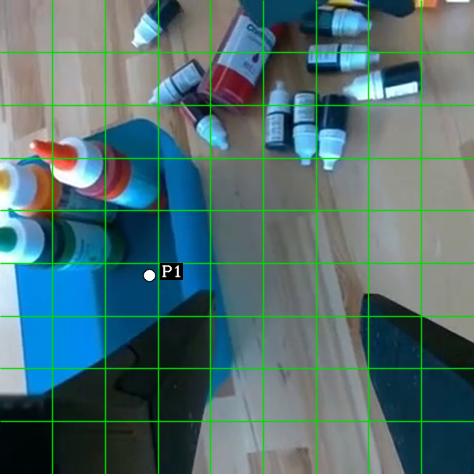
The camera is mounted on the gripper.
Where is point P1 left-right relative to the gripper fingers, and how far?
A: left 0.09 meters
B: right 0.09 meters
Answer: A
